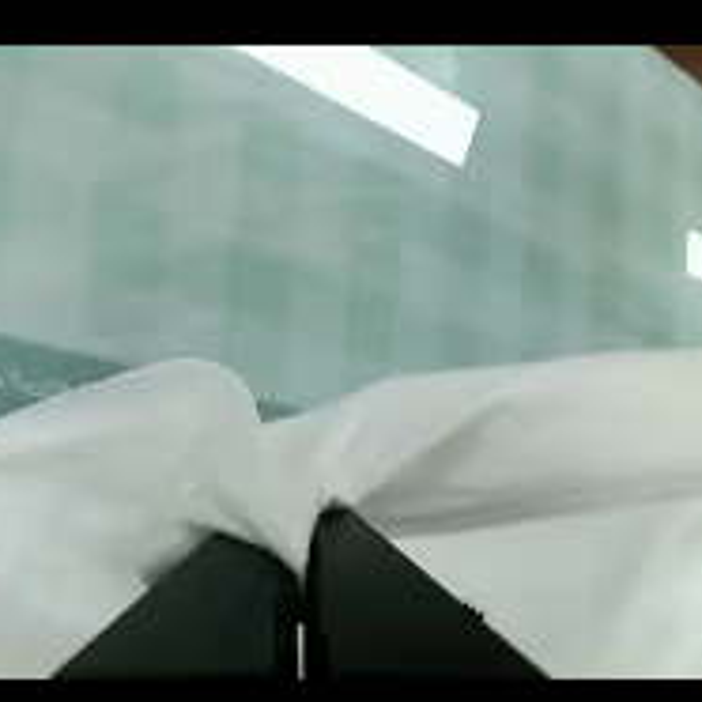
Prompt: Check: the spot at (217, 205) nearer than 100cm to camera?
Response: yes

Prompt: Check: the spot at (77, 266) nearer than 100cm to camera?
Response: yes

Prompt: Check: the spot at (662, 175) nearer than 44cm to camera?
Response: no

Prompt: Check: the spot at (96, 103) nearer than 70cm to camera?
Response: yes

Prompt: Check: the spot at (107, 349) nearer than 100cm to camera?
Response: yes

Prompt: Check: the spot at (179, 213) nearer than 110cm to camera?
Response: yes

